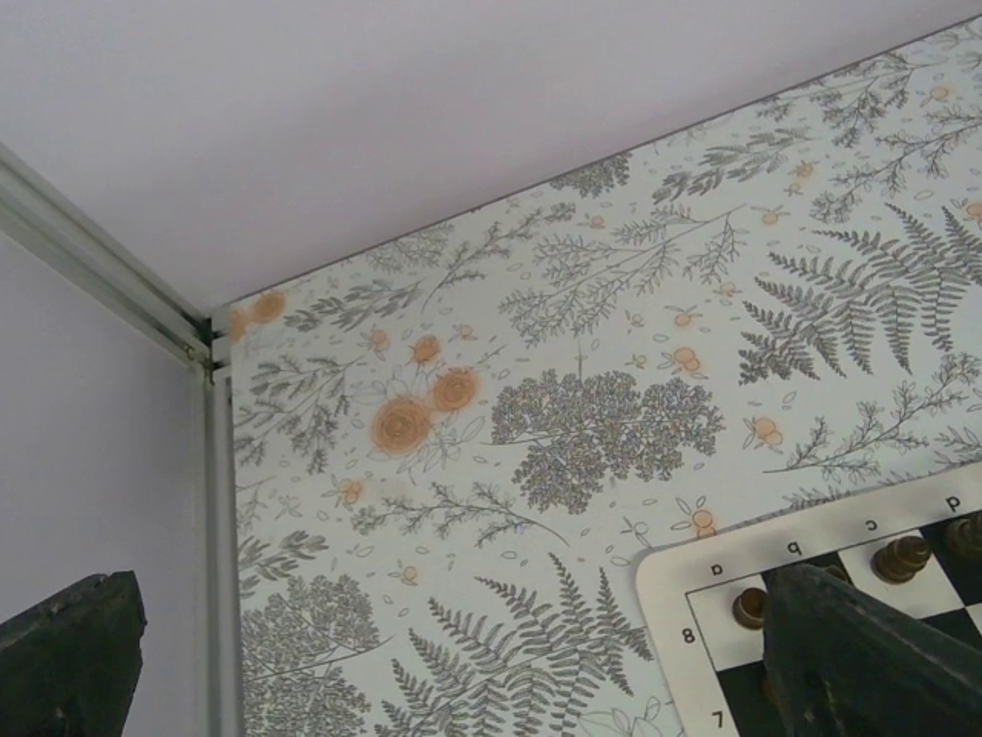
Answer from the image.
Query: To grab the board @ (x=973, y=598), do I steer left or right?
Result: right
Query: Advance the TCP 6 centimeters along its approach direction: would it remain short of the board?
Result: yes
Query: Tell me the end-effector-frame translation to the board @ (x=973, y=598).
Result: right by 23.4 centimeters; down by 14.4 centimeters; forward by 15.2 centimeters
